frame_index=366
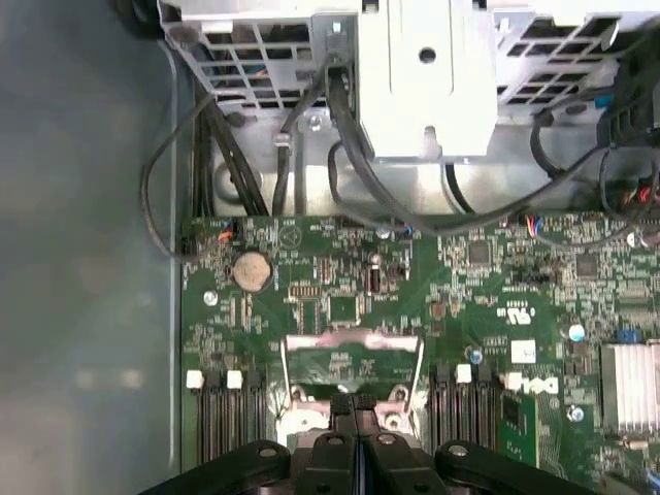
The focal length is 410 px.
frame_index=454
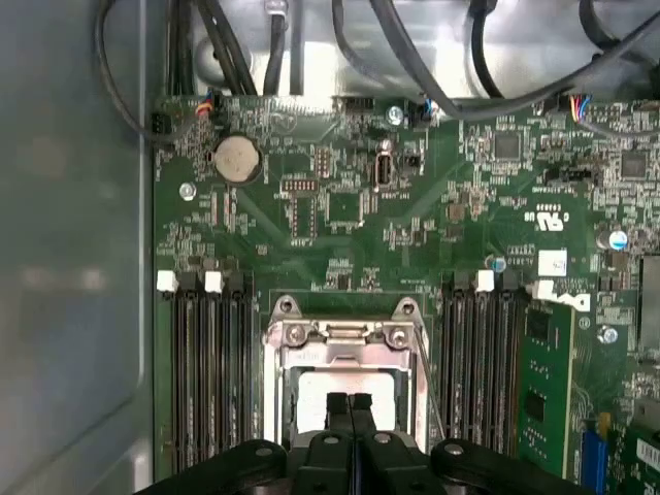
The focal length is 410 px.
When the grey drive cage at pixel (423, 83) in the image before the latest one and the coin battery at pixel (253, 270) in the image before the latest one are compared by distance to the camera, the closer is the grey drive cage.
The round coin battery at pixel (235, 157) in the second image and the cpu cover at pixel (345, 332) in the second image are 3.6 inches apart.
